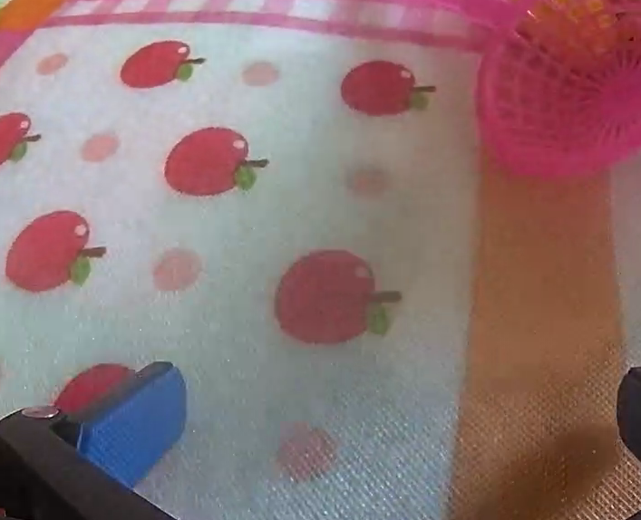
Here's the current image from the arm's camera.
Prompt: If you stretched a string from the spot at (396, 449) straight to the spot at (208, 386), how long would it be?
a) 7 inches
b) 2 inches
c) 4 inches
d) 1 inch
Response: b) 2 inches

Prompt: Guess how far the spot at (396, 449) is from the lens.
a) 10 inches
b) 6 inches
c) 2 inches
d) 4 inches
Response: b) 6 inches

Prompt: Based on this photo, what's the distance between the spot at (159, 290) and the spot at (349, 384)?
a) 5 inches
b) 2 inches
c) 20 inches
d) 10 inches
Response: b) 2 inches

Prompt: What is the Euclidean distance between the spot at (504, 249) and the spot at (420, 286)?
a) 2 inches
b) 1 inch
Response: b) 1 inch

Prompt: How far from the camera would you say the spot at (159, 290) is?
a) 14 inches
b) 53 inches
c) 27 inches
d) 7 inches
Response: d) 7 inches

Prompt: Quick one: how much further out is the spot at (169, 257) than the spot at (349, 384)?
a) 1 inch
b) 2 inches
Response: a) 1 inch

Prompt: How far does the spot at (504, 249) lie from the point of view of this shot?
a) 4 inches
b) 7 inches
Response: b) 7 inches

